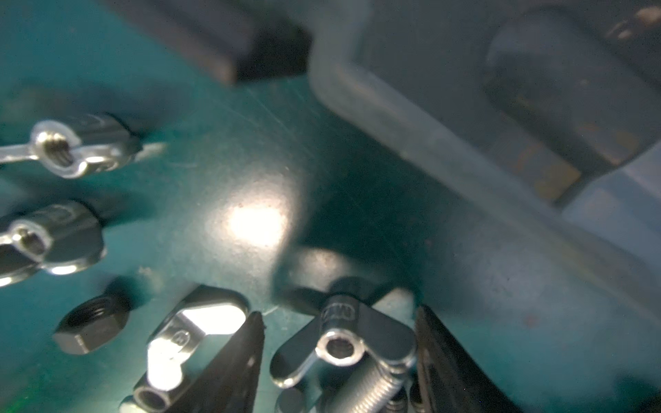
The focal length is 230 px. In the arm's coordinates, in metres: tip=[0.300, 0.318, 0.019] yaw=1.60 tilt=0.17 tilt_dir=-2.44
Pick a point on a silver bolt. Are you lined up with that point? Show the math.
Silver bolt: at (369, 393)
Where the gripper would land: (330, 330)
Offset right in the image ≈ 0.016 m
Offset up in the image ≈ -0.020 m
Image right, in the arm's axes = (cos(yaw), sin(yaw)) = (cos(1.60), sin(1.60)) = (-0.029, 1.000)
Image up, in the arm's axes = (-sin(yaw), cos(yaw)) = (-1.000, -0.029)
Move = offset right × image right + offset up × image up = 0.016 × (-0.029, 1.000) + (-0.020) × (-1.000, -0.029) = (0.020, 0.017) m
New position = tip + move = (0.300, 0.318) + (0.020, 0.017) = (0.320, 0.335) m
Length of the move = √(0.020² + 0.017²) = 0.026 m
Lined up (within 0.02 m)? 0.026 ≥ 0.02, so no
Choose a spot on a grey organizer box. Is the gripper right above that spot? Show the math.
Grey organizer box: at (464, 150)
Where the gripper would land: (330, 330)
Offset right in the image ≈ 0.042 m
Offset up in the image ≈ 0.068 m
Image right, in the arm's axes = (cos(yaw), sin(yaw)) = (cos(1.60), sin(1.60)) = (-0.029, 1.000)
Image up, in the arm's axes = (-sin(yaw), cos(yaw)) = (-1.000, -0.029)
Move = offset right × image right + offset up × image up = 0.042 × (-0.029, 1.000) + 0.068 × (-1.000, -0.029) = (-0.069, 0.040) m
New position = tip + move = (0.300, 0.318) + (-0.069, 0.040) = (0.231, 0.358) m
Length of the move = √((-0.069)² + 0.040²) = 0.080 m
Lined up (within 0.02 m)? 0.080 ≥ 0.02, so no
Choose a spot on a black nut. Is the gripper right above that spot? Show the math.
Black nut: at (90, 330)
Where the gripper would land: (330, 330)
Offset right in the image ≈ -0.103 m
Offset up in the image ≈ -0.005 m
Image right, in the arm's axes = (cos(yaw), sin(yaw)) = (cos(1.60), sin(1.60)) = (-0.029, 1.000)
Image up, in the arm's axes = (-sin(yaw), cos(yaw)) = (-1.000, -0.029)
Move = offset right × image right + offset up × image up = -0.103 × (-0.029, 1.000) + (-0.005) × (-1.000, -0.029) = (0.008, -0.103) m
New position = tip + move = (0.300, 0.318) + (0.008, -0.103) = (0.308, 0.215) m
Length of the move = √(0.008² + (-0.103)²) = 0.103 m
Lined up (within 0.02 m)? 0.103 ≥ 0.02, so no
